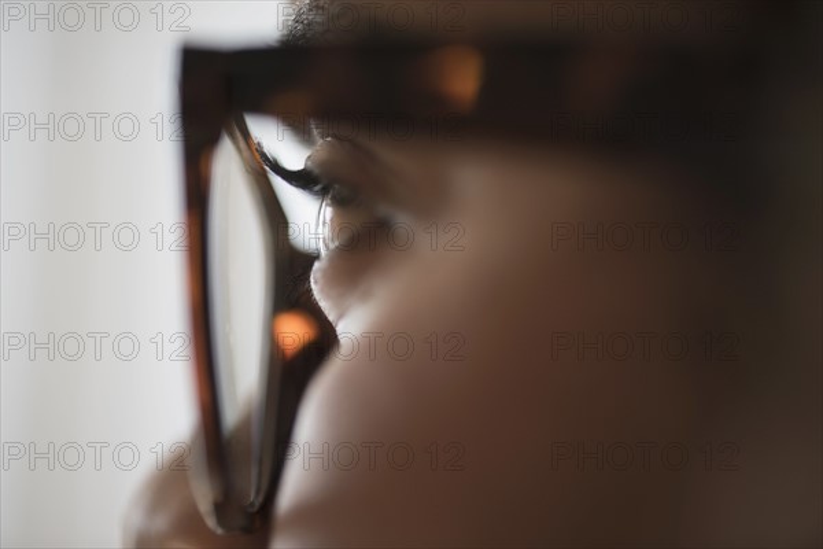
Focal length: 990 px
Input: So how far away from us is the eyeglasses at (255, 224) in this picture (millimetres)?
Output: 106
